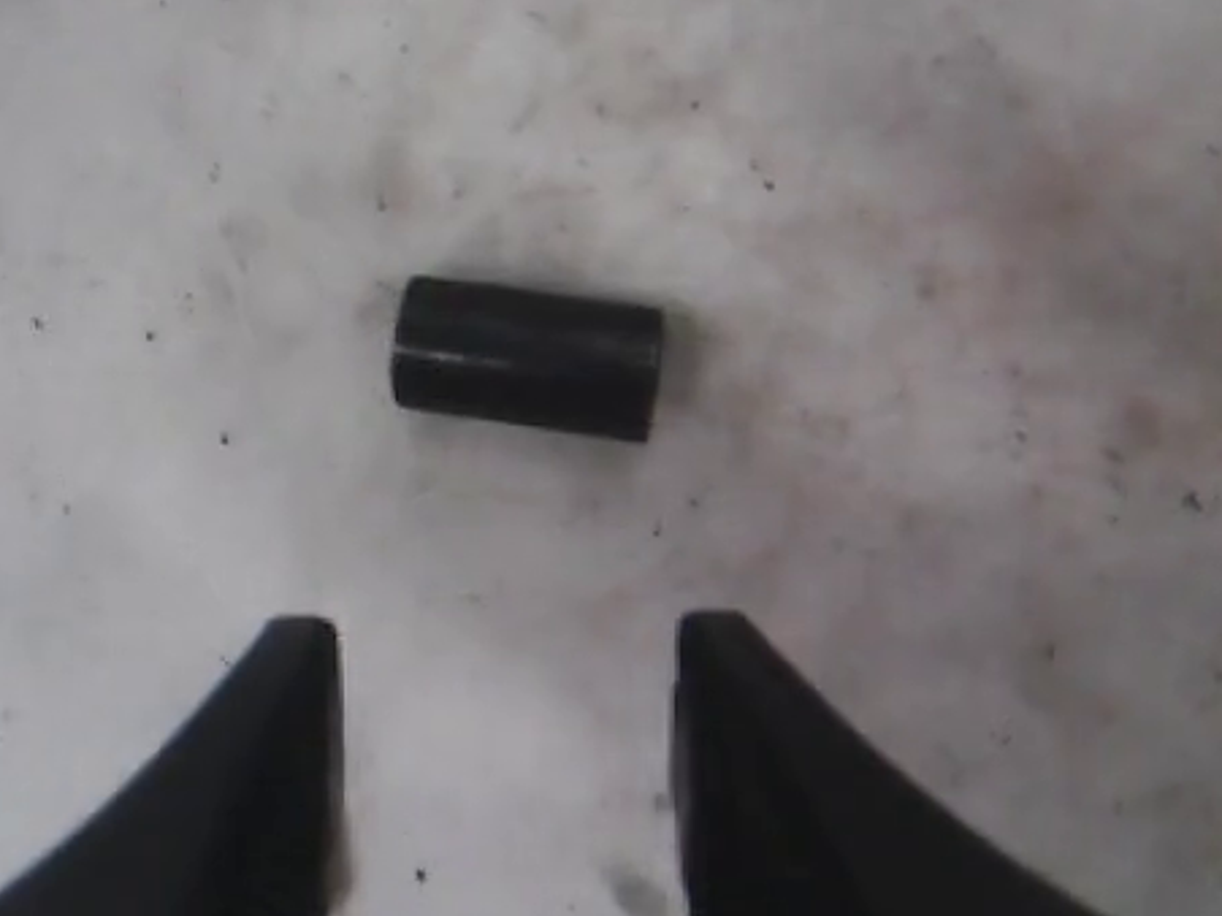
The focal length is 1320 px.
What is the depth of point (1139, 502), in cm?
17.0
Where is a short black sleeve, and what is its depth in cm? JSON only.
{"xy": [529, 356], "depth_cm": 16.4}
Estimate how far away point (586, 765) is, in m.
0.19
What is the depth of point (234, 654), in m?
0.20
